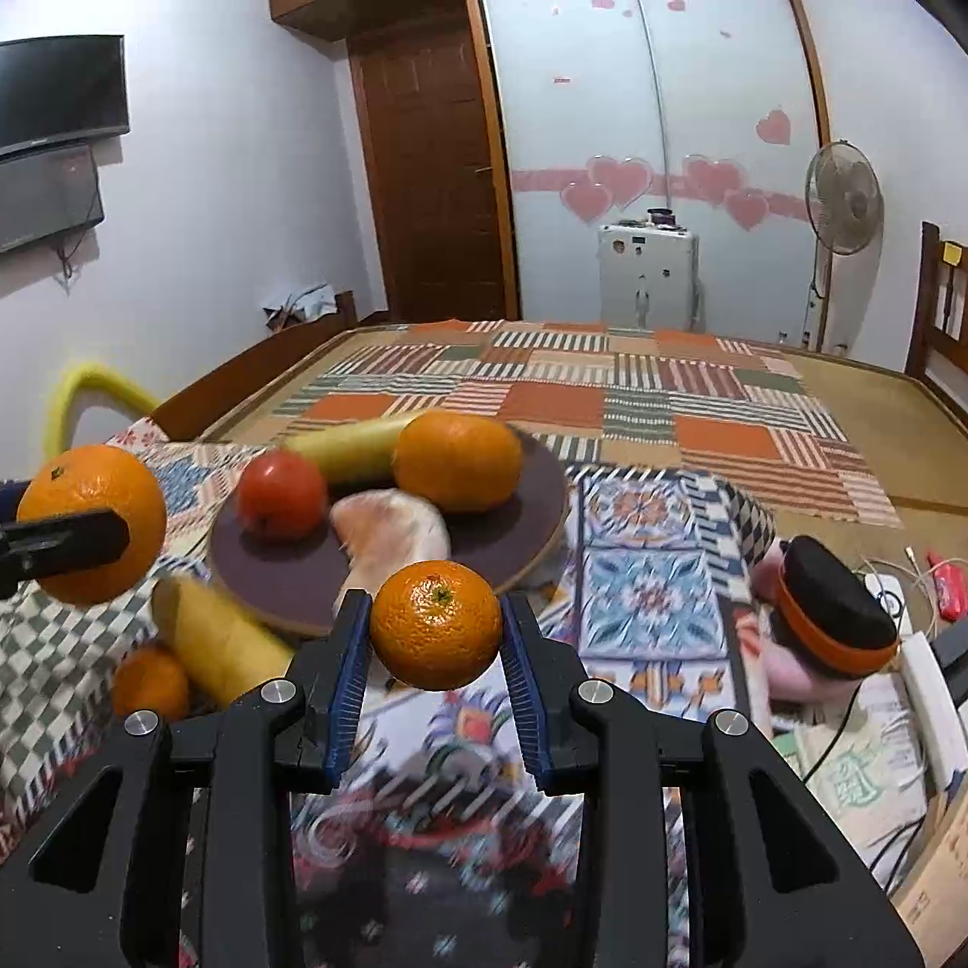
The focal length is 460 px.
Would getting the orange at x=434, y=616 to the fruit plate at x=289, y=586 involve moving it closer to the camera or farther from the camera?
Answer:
farther
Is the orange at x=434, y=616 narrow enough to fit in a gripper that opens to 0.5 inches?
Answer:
no
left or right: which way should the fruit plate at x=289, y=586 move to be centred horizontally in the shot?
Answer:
right
